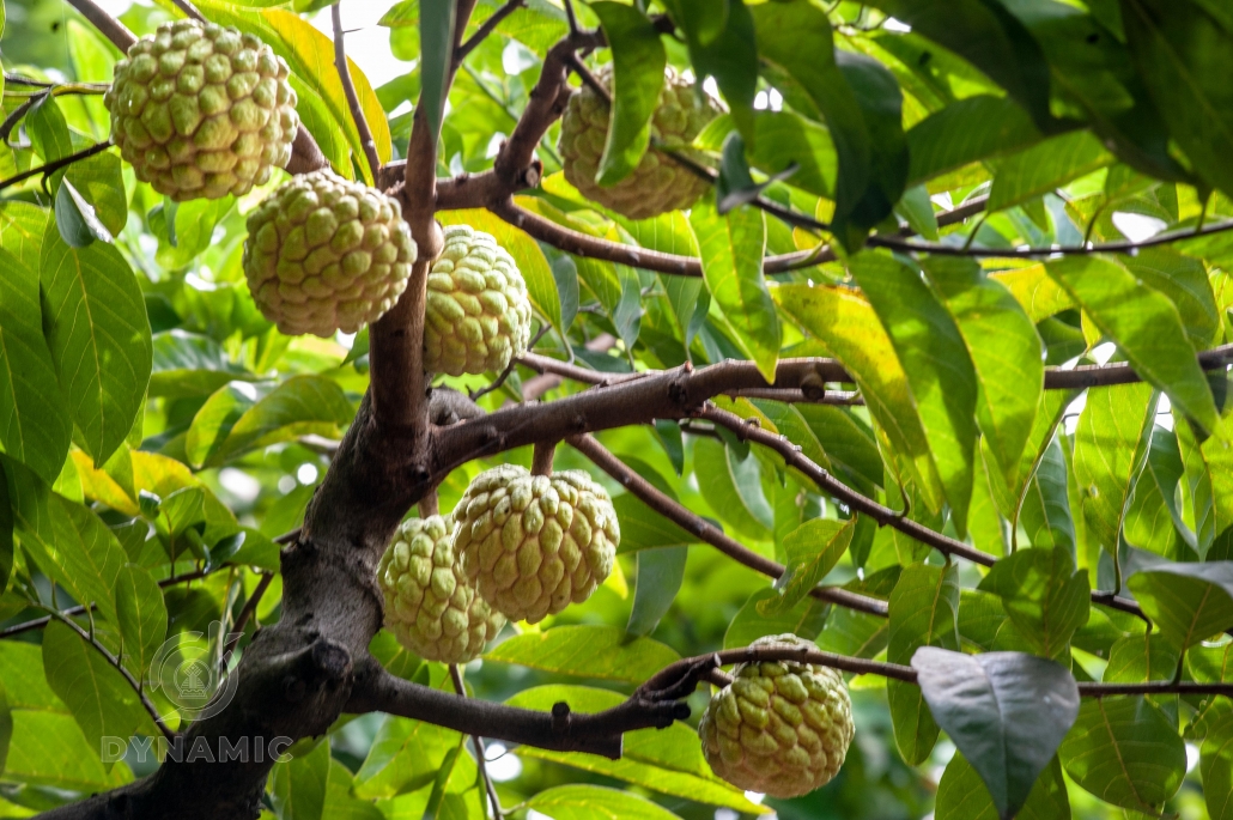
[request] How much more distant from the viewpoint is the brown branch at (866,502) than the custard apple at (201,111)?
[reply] Roughly 12.5 cm
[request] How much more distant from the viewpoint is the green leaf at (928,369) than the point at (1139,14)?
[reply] Roughly 10.0 cm
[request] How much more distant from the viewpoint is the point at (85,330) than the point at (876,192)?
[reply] Roughly 20.6 cm
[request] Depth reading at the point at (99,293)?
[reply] Roughly 84.5 cm
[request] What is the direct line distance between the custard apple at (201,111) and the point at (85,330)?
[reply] Roughly 16.2 cm
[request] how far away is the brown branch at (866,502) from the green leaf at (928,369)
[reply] Roughly 18.2 cm
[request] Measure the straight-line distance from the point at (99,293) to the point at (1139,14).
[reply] Roughly 52.5 cm
